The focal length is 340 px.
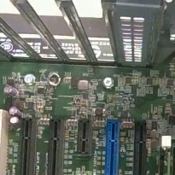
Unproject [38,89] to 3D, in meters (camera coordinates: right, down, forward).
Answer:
(-0.035, 0.003, 0.265)

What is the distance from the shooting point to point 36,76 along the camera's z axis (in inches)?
10.53

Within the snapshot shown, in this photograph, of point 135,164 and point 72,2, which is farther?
point 135,164

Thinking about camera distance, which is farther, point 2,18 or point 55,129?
point 55,129

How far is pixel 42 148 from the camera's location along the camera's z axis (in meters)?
0.256

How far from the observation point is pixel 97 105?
25.7 cm

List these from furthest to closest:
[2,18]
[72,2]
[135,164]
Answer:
[135,164] → [2,18] → [72,2]

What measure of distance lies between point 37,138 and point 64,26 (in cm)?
10.0

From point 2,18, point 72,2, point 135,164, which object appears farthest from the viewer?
point 135,164

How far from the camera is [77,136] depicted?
9.98 inches

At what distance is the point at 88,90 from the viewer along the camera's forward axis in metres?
0.260

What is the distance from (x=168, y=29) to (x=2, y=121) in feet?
0.434

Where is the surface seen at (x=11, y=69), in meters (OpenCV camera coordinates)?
(-0.055, -0.012, 0.271)

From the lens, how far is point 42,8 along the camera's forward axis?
173 millimetres

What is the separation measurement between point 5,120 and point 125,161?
0.299ft

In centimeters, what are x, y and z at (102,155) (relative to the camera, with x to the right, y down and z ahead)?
(1.1, 5.0, 24.9)

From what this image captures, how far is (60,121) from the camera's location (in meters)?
0.251

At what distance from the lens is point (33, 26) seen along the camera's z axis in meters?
0.198

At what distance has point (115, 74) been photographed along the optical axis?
0.259m

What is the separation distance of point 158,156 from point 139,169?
1.7 cm

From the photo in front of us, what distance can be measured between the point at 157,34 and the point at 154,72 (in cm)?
6.8

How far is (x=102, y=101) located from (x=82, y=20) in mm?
87
